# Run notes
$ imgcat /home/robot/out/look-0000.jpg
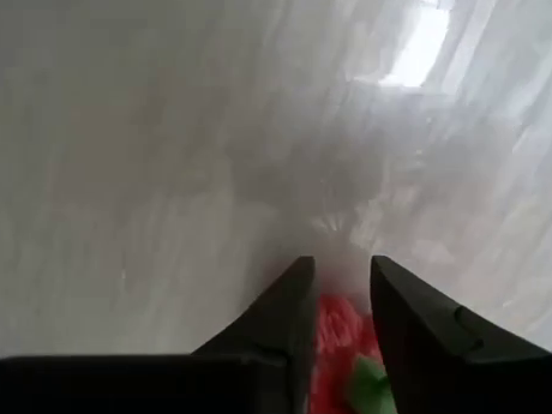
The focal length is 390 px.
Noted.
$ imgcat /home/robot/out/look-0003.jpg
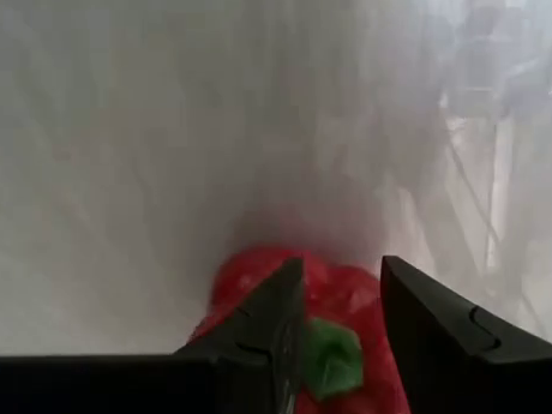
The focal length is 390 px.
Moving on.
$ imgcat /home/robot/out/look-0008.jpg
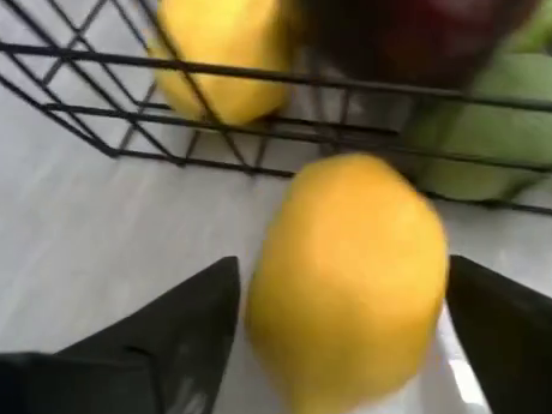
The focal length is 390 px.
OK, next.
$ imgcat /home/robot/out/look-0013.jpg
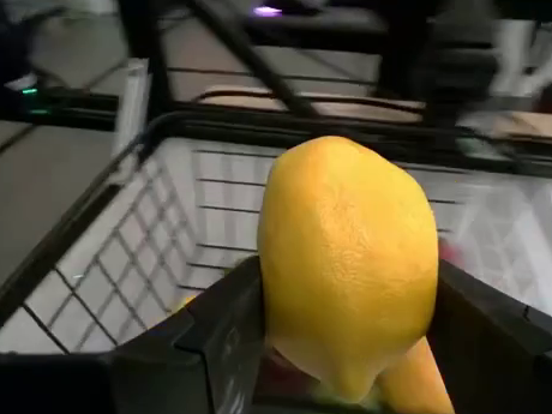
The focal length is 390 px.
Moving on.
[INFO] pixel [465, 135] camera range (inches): 17.5
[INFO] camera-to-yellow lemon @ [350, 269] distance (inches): 3.2
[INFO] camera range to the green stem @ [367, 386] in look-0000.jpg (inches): 4.4
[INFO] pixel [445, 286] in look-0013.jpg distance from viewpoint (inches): 3.3
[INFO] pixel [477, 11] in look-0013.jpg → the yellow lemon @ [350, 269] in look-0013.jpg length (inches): 16.2
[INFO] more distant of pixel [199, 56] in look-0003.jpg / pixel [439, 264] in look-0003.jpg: pixel [439, 264] in look-0003.jpg
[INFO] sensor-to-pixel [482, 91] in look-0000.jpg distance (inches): 4.5
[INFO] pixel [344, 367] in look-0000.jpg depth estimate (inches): 4.7
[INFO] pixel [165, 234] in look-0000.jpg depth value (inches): 5.2
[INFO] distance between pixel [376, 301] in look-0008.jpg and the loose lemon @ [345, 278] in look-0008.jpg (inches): 0.3
